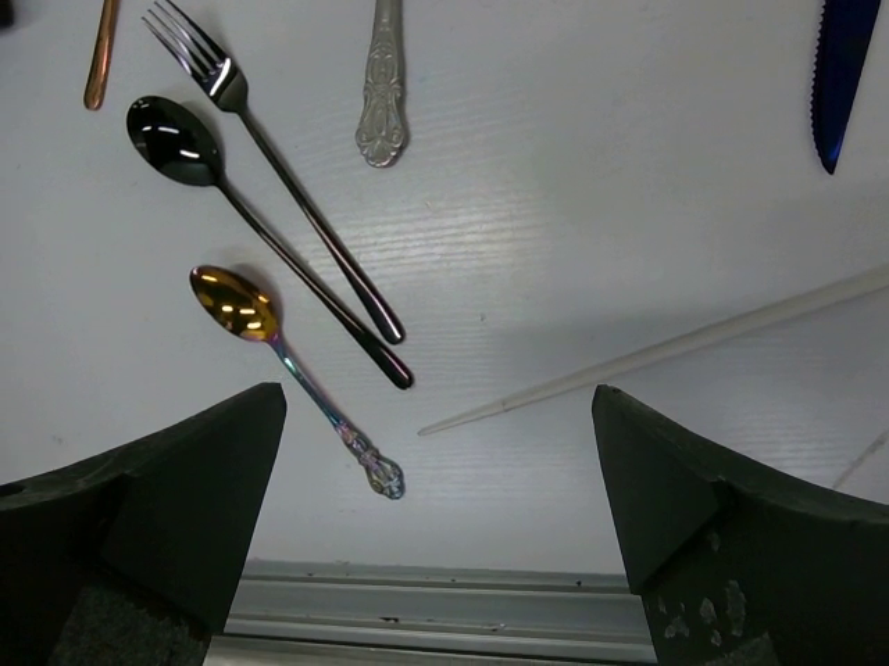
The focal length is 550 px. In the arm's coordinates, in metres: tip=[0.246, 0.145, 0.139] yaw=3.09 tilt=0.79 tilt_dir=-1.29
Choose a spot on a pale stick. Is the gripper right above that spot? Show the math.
Pale stick: pixel (667, 347)
Going straight down, the gripper lands at: (525, 335)
Gap right in the image ≈ 0.065 m
Gap up in the image ≈ -0.003 m
Image right, in the arm's axes = (cos(yaw), sin(yaw)) = (cos(3.09), sin(3.09)) = (-0.999, 0.052)
Image up, in the arm's axes = (-sin(yaw), cos(yaw)) = (-0.052, -0.999)
Move = gap right × image right + gap up × image up = 0.065 × (-0.999, 0.052) + (-0.003) × (-0.052, -0.999) = (-0.065, 0.006) m
Goal = tip + move = (0.246, 0.145) + (-0.065, 0.006) = (0.181, 0.151) m
Distance to move = √((-0.065)² + 0.006²) = 0.065 m
Lined up (within 0.02 m)? 0.065 ≥ 0.02, so no
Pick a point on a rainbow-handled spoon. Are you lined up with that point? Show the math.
Rainbow-handled spoon: pixel (292, 375)
Going straight down, the gripper lands at: (525, 335)
Gap right in the image ≈ -0.130 m
Gap up in the image ≈ -0.029 m
Image right, in the arm's axes = (cos(yaw), sin(yaw)) = (cos(3.09), sin(3.09)) = (-0.999, 0.052)
Image up, in the arm's axes = (-sin(yaw), cos(yaw)) = (-0.052, -0.999)
Move = gap right × image right + gap up × image up = -0.130 × (-0.999, 0.052) + (-0.029) × (-0.052, -0.999) = (0.131, 0.022) m
Goal = tip + move = (0.246, 0.145) + (0.131, 0.022) = (0.377, 0.167) m
Distance to move = √(0.131² + 0.022²) = 0.133 m
Lined up (within 0.02 m)? 0.133 ≥ 0.02, so no
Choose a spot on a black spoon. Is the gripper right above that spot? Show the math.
Black spoon: pixel (174, 139)
Going straight down, the gripper lands at: (525, 335)
Gap right in the image ≈ -0.181 m
Gap up in the image ≈ 0.098 m
Image right, in the arm's axes = (cos(yaw), sin(yaw)) = (cos(3.09), sin(3.09)) = (-0.999, 0.052)
Image up, in the arm's axes = (-sin(yaw), cos(yaw)) = (-0.052, -0.999)
Move = gap right × image right + gap up × image up = -0.181 × (-0.999, 0.052) + 0.098 × (-0.052, -0.999) = (0.176, -0.107) m
Goal = tip + move = (0.246, 0.145) + (0.176, -0.107) = (0.422, 0.038) m
Distance to move = √(0.176² + (-0.107)²) = 0.206 m
Lined up (within 0.02 m)? 0.206 ≥ 0.02, so no
